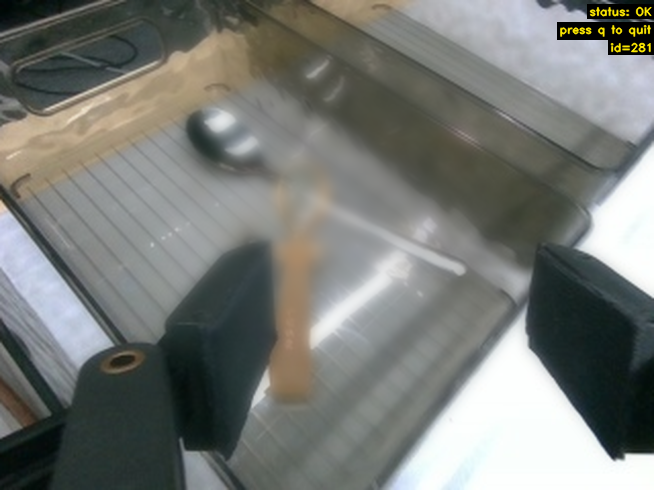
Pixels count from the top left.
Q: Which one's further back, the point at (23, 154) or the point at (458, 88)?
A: point at (23, 154)
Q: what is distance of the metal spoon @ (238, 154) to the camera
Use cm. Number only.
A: 26.4
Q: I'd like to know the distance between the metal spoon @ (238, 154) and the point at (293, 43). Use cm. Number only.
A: 6.9
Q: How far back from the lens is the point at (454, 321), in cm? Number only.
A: 21.8
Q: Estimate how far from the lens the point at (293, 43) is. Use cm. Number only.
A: 24.9
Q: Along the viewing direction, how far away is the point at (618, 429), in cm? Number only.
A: 6.8
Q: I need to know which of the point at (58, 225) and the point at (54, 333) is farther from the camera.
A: point at (58, 225)
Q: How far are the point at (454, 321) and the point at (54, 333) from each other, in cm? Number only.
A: 19.0
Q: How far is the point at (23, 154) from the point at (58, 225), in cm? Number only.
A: 4.7
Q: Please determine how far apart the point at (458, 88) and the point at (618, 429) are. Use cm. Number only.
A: 17.0
